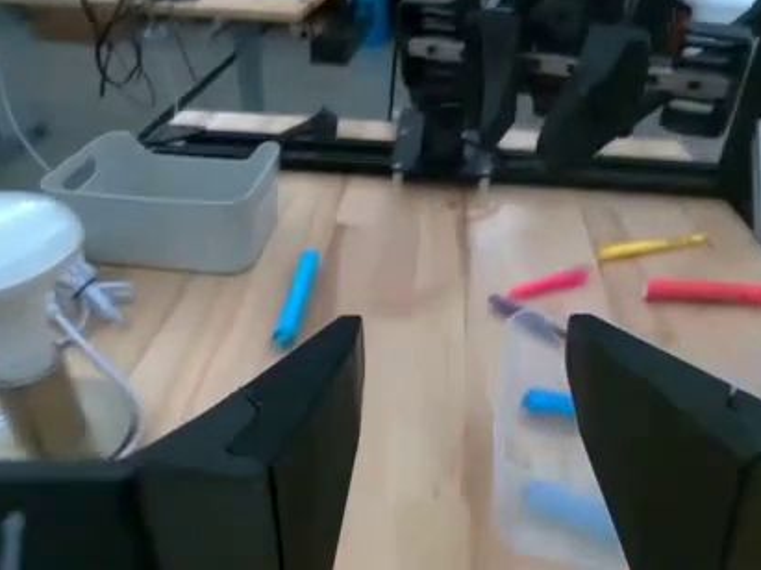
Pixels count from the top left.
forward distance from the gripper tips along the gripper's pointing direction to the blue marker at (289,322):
34.1 cm
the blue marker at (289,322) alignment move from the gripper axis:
left by 11.4 cm; down by 17.3 cm
